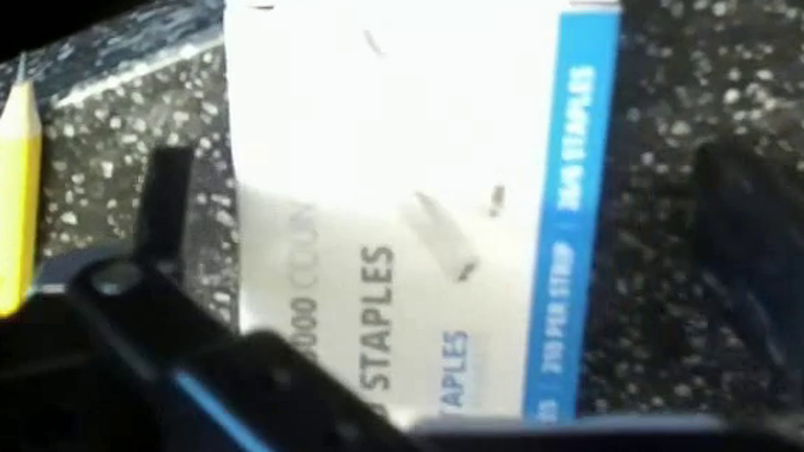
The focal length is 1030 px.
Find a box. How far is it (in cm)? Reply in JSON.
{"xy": [401, 143], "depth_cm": 15.6}
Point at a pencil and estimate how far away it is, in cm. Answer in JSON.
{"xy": [16, 184], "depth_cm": 18.1}
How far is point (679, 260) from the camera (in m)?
0.178
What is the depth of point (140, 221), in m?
0.140
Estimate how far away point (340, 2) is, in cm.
14.9
